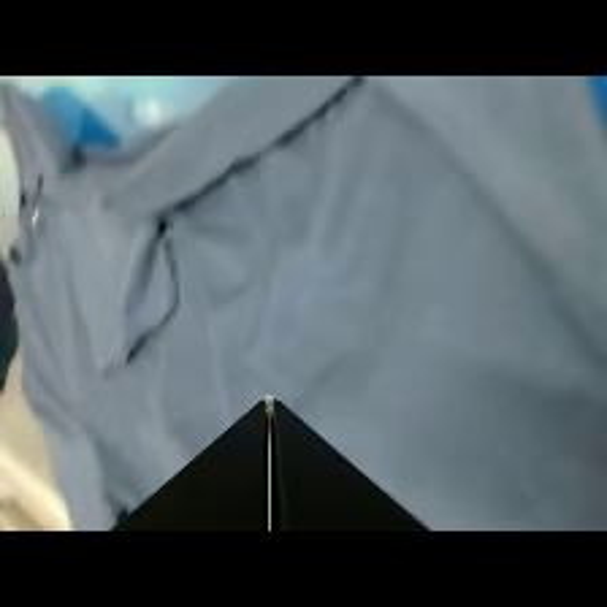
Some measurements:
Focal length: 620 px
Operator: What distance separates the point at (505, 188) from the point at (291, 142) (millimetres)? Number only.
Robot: 145
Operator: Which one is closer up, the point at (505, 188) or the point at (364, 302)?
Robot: point at (505, 188)
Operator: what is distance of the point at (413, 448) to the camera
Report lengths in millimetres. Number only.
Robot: 344
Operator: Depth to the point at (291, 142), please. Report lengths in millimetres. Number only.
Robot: 382
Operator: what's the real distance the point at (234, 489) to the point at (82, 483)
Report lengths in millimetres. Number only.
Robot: 646
